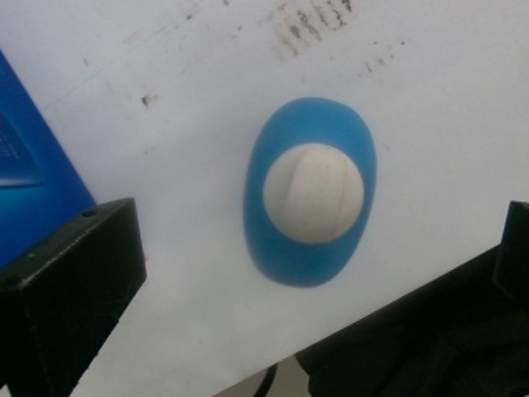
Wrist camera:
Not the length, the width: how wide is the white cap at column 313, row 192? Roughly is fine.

I'd estimate 3cm.

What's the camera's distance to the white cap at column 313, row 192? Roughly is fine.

The depth is 11cm.

